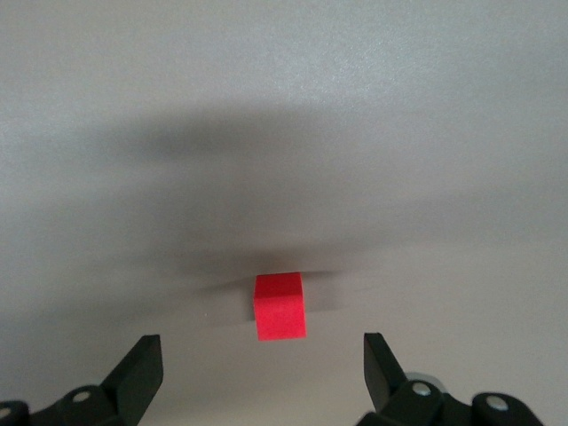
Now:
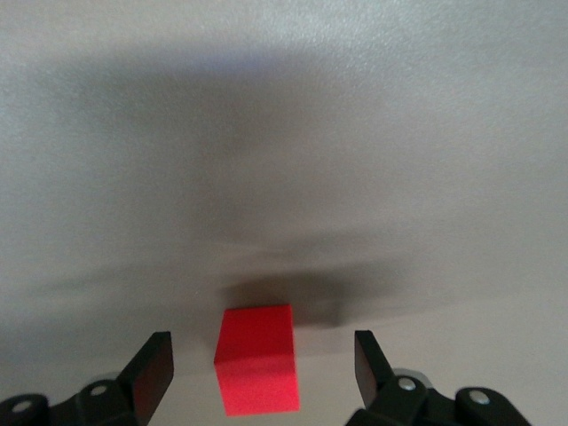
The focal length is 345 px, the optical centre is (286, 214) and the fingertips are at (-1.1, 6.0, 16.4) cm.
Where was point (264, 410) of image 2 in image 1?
[283, 336]
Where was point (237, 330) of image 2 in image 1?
[266, 284]
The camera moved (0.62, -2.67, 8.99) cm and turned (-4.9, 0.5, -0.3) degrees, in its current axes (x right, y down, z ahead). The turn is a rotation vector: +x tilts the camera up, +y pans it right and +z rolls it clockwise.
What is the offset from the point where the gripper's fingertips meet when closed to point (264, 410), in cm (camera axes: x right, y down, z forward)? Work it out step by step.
Match in image 1: (283, 336)
Lens distortion: small
Corrected for the turn = (283, 336) rotated by (4.9, -0.5, 0.3) degrees = (280, 304)
Disparity in y = 304 - 410 = -106 px
Pixels from centre = 304 - 214 = 90 px
Depth = (focal length * move down - pixels from centre * move ahead) / disparity = (345 * (-2.67) - 90 * 8.99) / (-106) = (-921.15 - 809.1) / (-106) = -1730.25 / (-106) = 16.3 cm
Right of the camera = (x - centre x) * depth / focal length = (264 - 286) * 16.3 / 345 = -1.0 cm
Down from the camera = (y - centre y) * depth / focal length = (410 - 214) * 16.3 / 345 = 9.3 cm
From the fingertips = (right, down, depth) - fingertips = (-1.0, 9.3, 16.3) - (-1.1, 6.0, 16.4) = (0.1, 3.3, -0.1) cm
Would closing now pinch that exact spot? no
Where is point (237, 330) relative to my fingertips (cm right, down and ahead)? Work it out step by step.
Match in image 1: (266, 284)
Lens distortion: small
Corrected for the turn = (266, 284) rotated by (4.9, -0.5, 0.3) degrees = (263, 254)
Disparity in y = 254 - 330 = -76 px
Pixels from centre = 254 - 214 = 40 px
Depth = (focal length * move down - pixels from centre * move ahead) / disparity = (345 * (-2.67) - 40 * 8.99) / (-76) = (-921.15 - 359.6) / (-76) = -1280.75 / (-76) = 16.9 cm
Right of the camera = (x - centre x) * depth / focal length = (237 - 286) * 16.9 / 345 = -2.4 cm
Down from the camera = (y - centre y) * depth / focal length = (330 - 214) * 16.9 / 345 = 5.7 cm
From the fingertips = (right, down, depth) - fingertips = (-2.4, 5.7, 16.9) - (-1.1, 6.0, 16.4) = (-1.3, -0.3, 0.5) cm
Would closing now pinch that exact spot? yes
